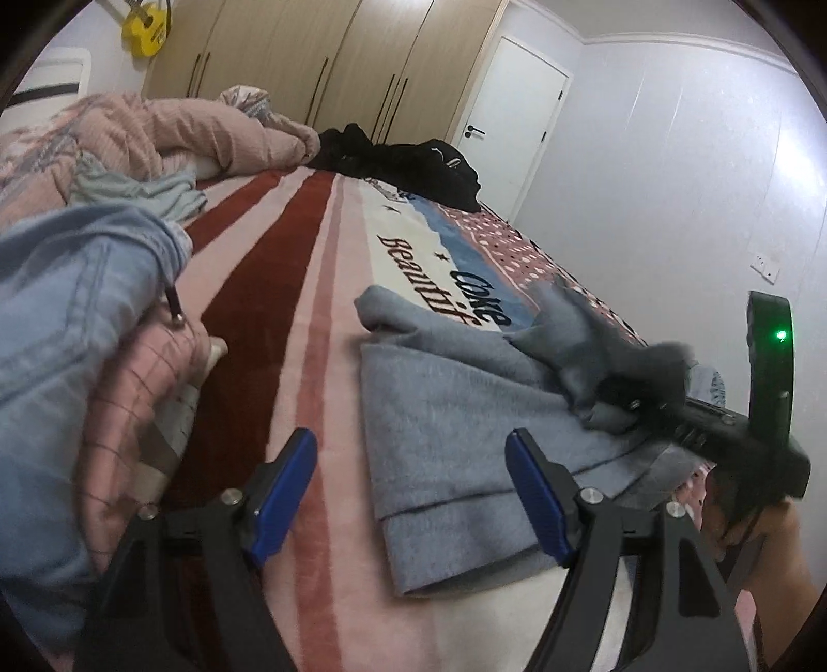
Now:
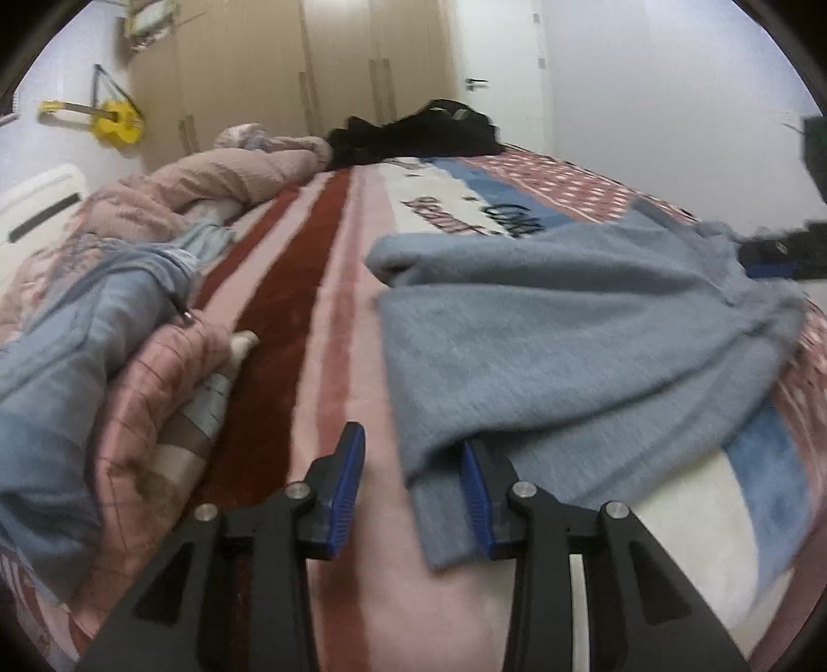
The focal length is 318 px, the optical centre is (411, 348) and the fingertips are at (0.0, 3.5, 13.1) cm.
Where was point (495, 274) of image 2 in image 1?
[470, 359]
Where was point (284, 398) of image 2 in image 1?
[257, 431]
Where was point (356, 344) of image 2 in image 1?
[329, 391]
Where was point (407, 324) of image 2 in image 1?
[394, 381]
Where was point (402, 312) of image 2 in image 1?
[389, 369]
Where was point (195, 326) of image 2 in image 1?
[185, 332]
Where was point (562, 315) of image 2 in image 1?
[514, 403]
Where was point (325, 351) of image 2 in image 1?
[299, 391]
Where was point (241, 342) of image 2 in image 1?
[214, 351]
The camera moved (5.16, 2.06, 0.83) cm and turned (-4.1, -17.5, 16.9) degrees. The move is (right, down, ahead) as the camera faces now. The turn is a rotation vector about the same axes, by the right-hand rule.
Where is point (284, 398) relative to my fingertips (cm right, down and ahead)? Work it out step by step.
Same point in image 1: (257, 431)
Lens distortion: large, but it mostly cancels out here
Corrected for the turn = (257, 431) rotated by (4.1, 17.5, -16.9) degrees = (389, 425)
Shift in x = 389 - 284 = 105 px
Pixels from centre = 389 - 411 = -22 px
Depth = (focal length * move right - pixels from centre * move ahead) / shift = (318 * 5.16 - (-22) * 0.83) / 105 = (1640.88 - (-18.26)) / 105 = 1659.14 / 105 = 15.8 cm
Right of the camera: about -6.8 cm
Down from the camera: about 2.6 cm
From the fingertips = (right, down, depth) - fingertips = (-6.8, 2.6, 15.8) - (0.0, 3.5, 13.1) = (-6.8, -0.9, 2.7) cm
Between the fingers? no
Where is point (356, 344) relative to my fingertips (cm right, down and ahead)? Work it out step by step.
Same point in image 1: (329, 391)
Lens distortion: small
Corrected for the turn = (329, 391) rotated by (4.1, 17.5, -16.9) degrees = (439, 375)
Shift in x = 439 - 356 = 83 px
Pixels from centre = 439 - 411 = 28 px
Depth = (focal length * move right - pixels from centre * move ahead) / shift = (318 * 5.16 - 28 * 0.83) / 83 = (1640.88 - 23.24) / 83 = 1617.64 / 83 = 19.5 cm
Right of the camera = (x - centre x) * depth / focal length = (356 - 411) * 19.5 / 318 = -3.4 cm
Down from the camera = (y - centre y) * depth / focal length = (344 - 348) * 19.5 / 318 = -0.2 cm
From the fingertips = (right, down, depth) - fingertips = (-3.4, -0.2, 19.5) - (0.0, 3.5, 13.1) = (-3.4, -3.7, 6.4) cm
Between the fingers? no
